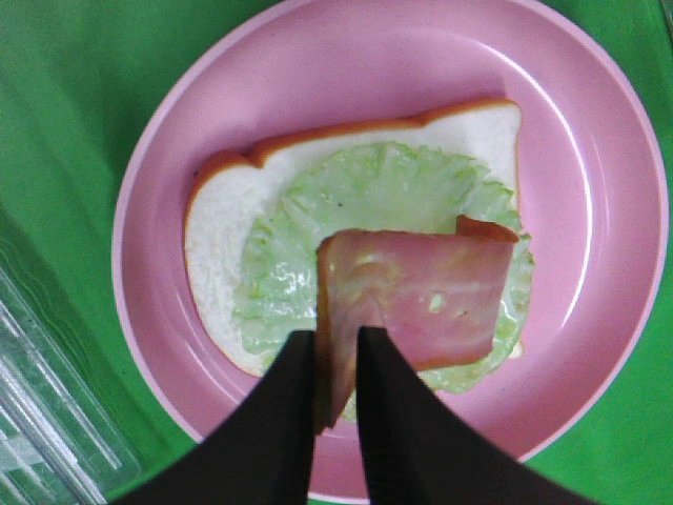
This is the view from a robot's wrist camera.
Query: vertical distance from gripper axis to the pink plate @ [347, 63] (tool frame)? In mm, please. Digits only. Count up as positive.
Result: 62
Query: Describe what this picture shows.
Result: A dark gripper reaches over a pink plate on a green surface, where a sandwich of bread, lettuce and a bacon-like slice is being put together.
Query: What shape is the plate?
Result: The plate is round.
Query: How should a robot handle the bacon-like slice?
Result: Pinch it gently by an edge so that it doesn't tear or slip.
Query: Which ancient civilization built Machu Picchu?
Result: The Inca
